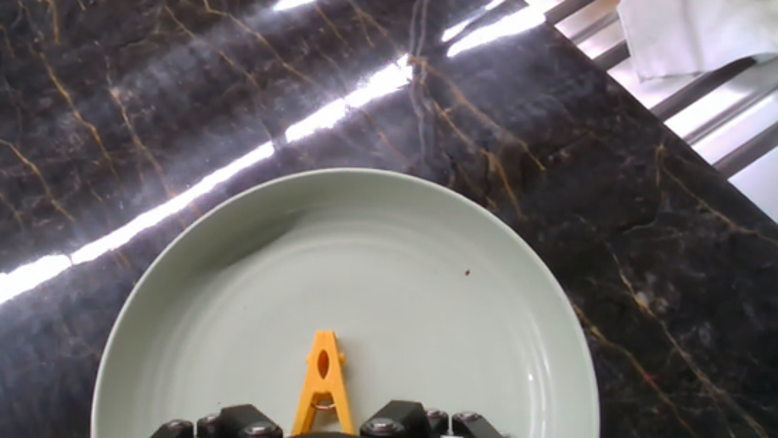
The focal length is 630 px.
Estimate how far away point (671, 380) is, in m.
0.261
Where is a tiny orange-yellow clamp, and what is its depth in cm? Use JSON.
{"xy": [322, 383], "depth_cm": 26.6}
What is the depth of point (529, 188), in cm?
30.6
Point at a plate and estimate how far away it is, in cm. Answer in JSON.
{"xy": [353, 252], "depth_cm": 29.8}
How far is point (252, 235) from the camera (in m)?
0.300
